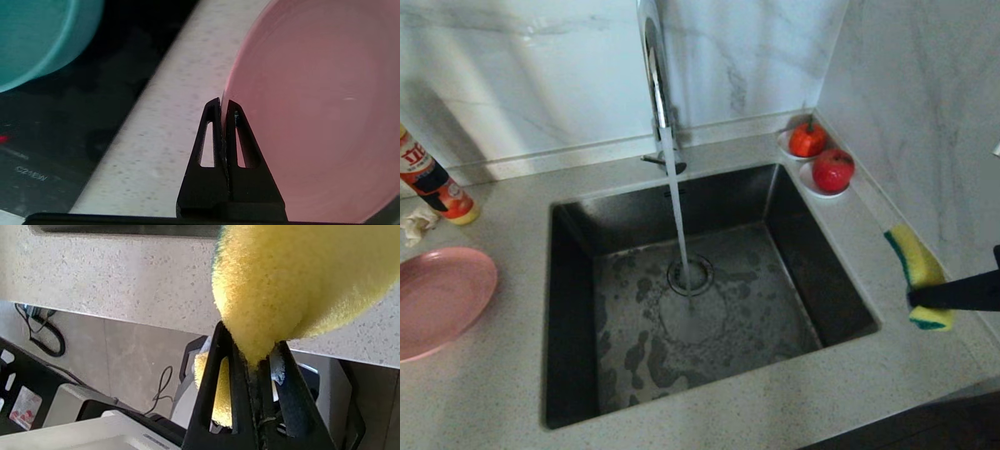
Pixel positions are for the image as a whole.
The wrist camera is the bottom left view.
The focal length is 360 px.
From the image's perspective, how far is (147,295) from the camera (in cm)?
41.5

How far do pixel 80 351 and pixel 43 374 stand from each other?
1.36 metres

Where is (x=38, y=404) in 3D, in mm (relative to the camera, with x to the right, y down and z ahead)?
(-253, 106, 568)

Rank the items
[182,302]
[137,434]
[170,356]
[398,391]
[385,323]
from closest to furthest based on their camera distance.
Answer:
1. [385,323]
2. [182,302]
3. [137,434]
4. [398,391]
5. [170,356]

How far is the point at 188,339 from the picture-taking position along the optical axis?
1.53 meters

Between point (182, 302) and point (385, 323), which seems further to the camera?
point (182, 302)

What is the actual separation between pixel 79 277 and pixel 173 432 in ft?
0.86

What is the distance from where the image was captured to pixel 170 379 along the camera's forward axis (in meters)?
1.62

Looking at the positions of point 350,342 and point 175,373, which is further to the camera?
point 175,373

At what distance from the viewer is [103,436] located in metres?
0.42

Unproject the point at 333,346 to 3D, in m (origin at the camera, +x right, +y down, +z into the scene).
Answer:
(0.122, 0.009, 0.324)

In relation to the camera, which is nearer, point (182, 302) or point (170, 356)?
point (182, 302)

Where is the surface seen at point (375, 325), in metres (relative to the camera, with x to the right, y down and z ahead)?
(0.150, -0.010, 0.300)

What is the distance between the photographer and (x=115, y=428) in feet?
1.51

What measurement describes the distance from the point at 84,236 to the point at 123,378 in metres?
1.39

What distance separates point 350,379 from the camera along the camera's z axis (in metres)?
1.01

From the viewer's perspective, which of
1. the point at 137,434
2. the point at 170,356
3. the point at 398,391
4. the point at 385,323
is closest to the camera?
the point at 385,323

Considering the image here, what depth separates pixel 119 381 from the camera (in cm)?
178.3

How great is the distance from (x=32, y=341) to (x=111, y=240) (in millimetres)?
1835

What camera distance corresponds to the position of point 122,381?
1.77 metres

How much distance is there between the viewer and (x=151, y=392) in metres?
1.69

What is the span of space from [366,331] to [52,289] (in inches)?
15.48

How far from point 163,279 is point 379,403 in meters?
1.07
